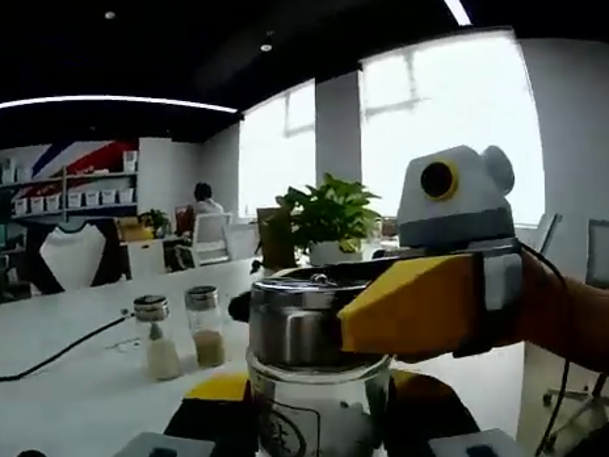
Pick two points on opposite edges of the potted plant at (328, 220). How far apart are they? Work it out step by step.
Real span ≈ 29.2 cm
Endpoints: (290, 233), (368, 208)
Span in pixels = √((368 − 290)² + (233 − 208)²) = 82 px
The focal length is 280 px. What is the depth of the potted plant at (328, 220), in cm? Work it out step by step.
Depth = focal length × real span / span in pixels = 280 × 29.2 / 82 = 99.7 cm
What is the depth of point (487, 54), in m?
1.670
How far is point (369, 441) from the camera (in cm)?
7.7
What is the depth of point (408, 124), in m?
2.375
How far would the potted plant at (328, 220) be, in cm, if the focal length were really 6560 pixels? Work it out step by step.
Depth = focal length × real span / span in pixels = 6560 × 29.2 / 82 = 2336.0 cm
